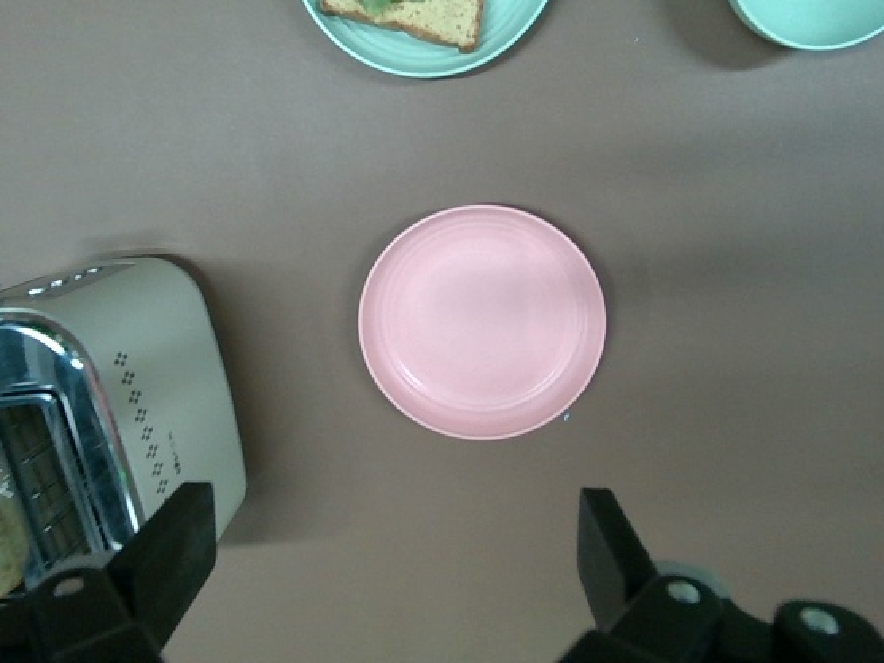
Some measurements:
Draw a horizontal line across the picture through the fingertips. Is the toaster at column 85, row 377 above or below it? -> above
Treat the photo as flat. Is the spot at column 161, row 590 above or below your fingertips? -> below
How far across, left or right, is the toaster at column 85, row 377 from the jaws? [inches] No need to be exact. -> left: 8 inches
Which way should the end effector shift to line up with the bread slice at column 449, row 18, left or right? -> right
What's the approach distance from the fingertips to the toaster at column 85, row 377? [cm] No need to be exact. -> 20 centimetres
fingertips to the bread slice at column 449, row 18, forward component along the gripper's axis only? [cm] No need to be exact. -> 30 centimetres
